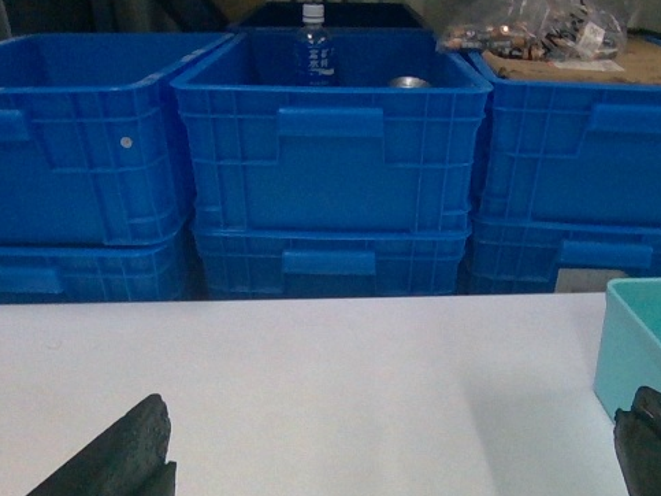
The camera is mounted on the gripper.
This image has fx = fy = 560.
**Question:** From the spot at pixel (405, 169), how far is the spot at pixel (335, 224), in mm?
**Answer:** 97 mm

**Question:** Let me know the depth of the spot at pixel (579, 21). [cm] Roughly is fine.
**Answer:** 76 cm

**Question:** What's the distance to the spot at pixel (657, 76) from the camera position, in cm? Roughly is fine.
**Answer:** 68 cm

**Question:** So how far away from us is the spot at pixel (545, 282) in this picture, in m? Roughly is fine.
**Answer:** 0.68 m

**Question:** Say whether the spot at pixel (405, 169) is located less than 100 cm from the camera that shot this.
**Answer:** yes

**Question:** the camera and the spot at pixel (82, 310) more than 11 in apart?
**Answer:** yes

